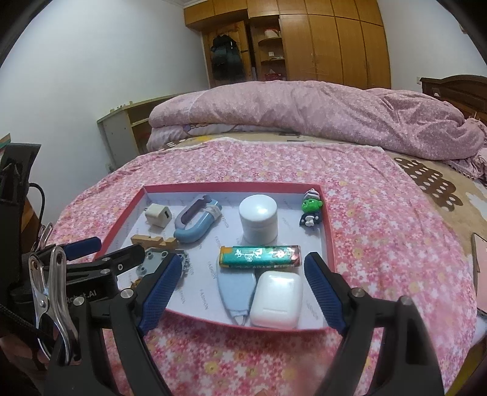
The vector from the teal lighter at pixel (237, 256) to the white jar at pixel (257, 210) has a length of 50 millimeters.
